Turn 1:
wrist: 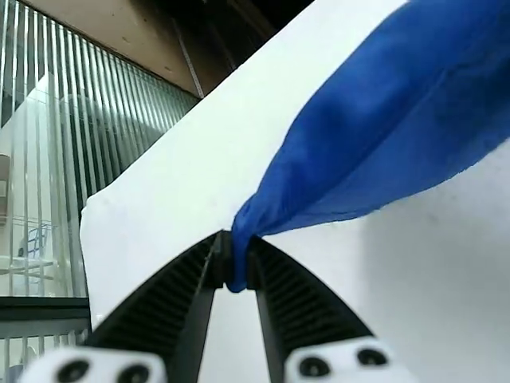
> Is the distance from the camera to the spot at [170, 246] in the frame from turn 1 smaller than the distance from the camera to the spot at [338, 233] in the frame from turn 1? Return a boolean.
False
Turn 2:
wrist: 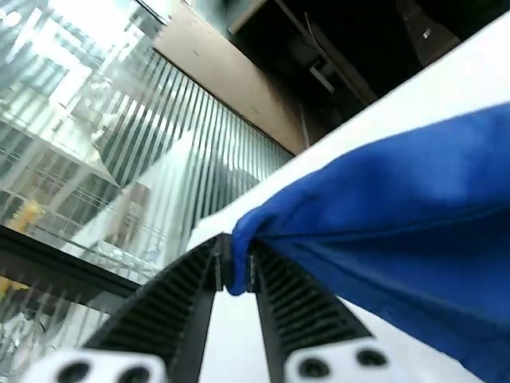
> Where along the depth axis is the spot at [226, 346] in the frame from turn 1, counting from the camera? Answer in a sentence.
I'd estimate 42.2 cm.
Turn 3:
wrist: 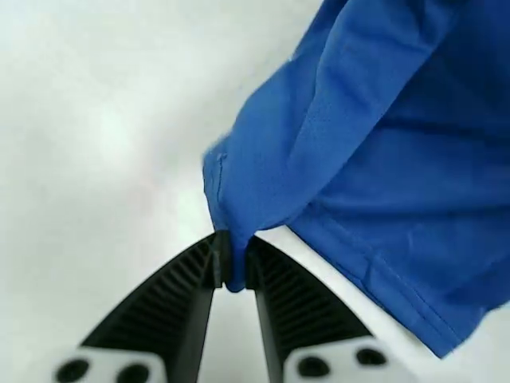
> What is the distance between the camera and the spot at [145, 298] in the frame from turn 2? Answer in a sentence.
The spot at [145, 298] in the frame from turn 2 sits about 9.5 cm away.
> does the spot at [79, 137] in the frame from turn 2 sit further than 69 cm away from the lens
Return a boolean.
True
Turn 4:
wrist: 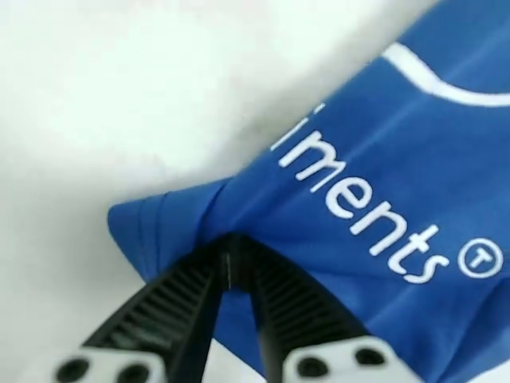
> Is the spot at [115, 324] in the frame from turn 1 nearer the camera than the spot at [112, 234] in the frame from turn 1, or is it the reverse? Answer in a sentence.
The spot at [115, 324] in the frame from turn 1 is in front.
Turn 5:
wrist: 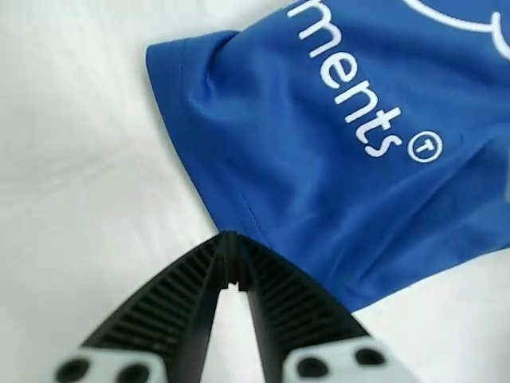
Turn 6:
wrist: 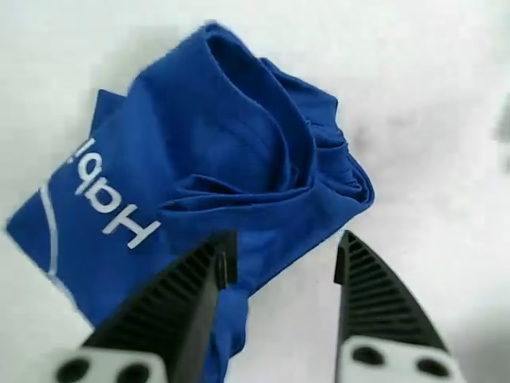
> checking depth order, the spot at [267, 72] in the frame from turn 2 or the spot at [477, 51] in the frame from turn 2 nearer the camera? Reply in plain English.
Should be the spot at [477, 51] in the frame from turn 2.
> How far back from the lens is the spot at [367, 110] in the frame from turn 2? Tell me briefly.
About 59.0 cm.
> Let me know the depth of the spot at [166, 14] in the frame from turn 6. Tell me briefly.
Close to 18.4 cm.
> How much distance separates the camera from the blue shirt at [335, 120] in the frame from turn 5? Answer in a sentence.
The depth is 14.9 cm.
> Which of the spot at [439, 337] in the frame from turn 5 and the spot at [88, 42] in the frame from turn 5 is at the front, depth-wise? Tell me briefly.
The spot at [88, 42] in the frame from turn 5.
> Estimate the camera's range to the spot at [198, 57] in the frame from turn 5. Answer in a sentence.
I'd say 15.0 cm.
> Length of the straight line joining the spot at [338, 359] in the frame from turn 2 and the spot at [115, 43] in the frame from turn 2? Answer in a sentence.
My estimate is 145.6 cm.
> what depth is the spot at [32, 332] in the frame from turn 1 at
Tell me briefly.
56.4 cm.
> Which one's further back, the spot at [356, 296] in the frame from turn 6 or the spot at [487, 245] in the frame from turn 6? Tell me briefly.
Probably the spot at [487, 245] in the frame from turn 6.
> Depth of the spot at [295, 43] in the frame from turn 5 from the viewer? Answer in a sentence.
That's 14.3 cm.
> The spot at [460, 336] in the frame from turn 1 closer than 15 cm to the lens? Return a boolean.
False
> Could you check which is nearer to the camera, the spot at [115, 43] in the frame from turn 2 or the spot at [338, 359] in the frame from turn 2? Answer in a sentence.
That's the spot at [338, 359] in the frame from turn 2.
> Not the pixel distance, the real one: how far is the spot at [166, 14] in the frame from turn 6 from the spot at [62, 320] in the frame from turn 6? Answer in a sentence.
The distance is about 19.8 cm.
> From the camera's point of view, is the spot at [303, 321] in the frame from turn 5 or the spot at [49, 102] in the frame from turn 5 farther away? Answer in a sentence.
The farther one is the spot at [49, 102] in the frame from turn 5.
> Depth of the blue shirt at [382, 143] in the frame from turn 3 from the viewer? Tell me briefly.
Close to 20.5 cm.
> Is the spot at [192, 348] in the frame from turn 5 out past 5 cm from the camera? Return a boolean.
True
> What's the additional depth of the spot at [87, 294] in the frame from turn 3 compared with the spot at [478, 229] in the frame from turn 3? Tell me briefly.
About 6.1 cm.
